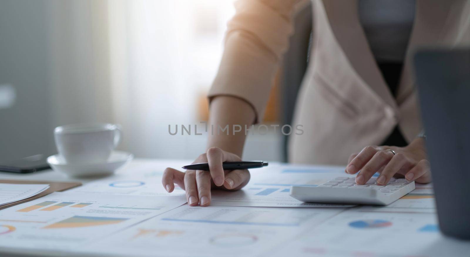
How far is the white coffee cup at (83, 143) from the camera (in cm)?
166.2
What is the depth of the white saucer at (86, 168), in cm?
165.6
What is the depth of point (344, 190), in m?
1.418
